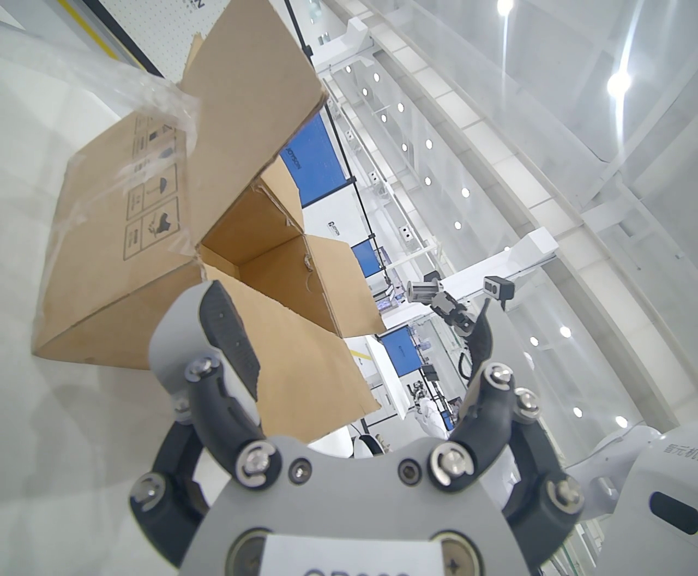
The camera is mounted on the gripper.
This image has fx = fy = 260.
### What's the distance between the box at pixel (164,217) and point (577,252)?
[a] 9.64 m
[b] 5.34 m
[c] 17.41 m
[b]

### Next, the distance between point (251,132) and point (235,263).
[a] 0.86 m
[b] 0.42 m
[b]

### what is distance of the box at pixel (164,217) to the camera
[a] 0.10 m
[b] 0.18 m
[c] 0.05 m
[b]

